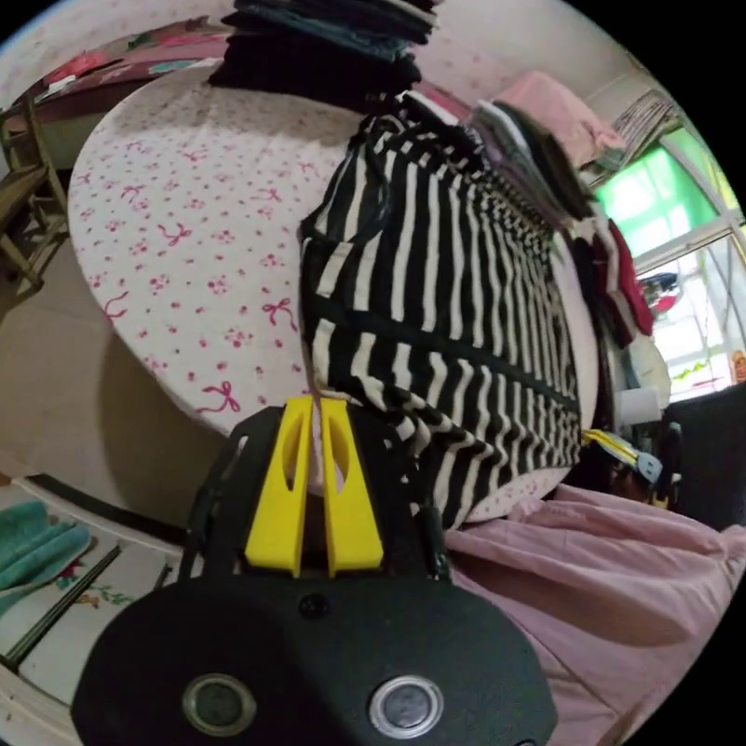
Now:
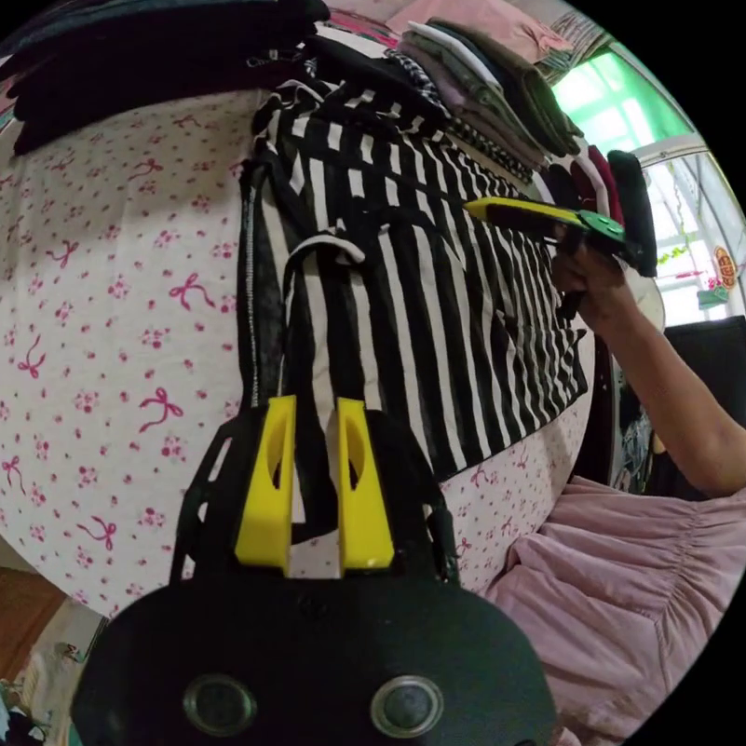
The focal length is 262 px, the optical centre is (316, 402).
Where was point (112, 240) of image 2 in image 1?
[268, 138]
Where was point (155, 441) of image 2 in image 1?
[255, 206]
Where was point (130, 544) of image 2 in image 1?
[190, 247]
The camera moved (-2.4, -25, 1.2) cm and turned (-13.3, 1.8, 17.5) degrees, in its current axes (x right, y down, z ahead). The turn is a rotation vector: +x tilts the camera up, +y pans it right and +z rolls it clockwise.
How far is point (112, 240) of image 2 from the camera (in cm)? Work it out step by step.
Same point in image 1: (268, 138)
Lens distortion: too large to triangulate
Depth ≈ 14.9 cm
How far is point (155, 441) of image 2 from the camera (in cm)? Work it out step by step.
Same point in image 1: (255, 206)
Lens distortion: too large to triangulate
Depth ≈ 16.2 cm
